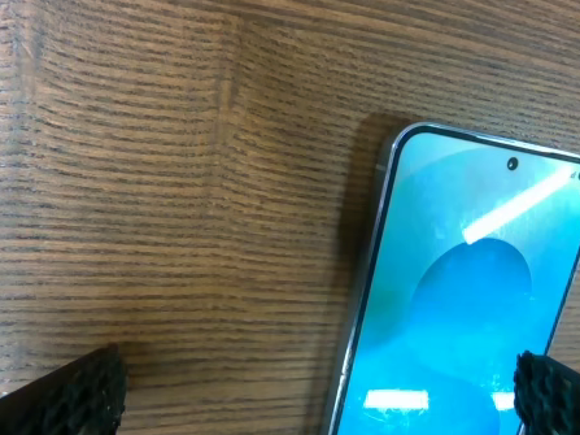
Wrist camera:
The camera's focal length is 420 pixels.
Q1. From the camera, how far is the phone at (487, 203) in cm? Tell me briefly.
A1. About 11.1 centimeters from the camera.

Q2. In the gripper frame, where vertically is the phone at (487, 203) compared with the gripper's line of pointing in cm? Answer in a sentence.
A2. That's 2.8 centimeters up, gripper frame.

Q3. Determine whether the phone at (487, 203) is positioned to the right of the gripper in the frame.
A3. Yes

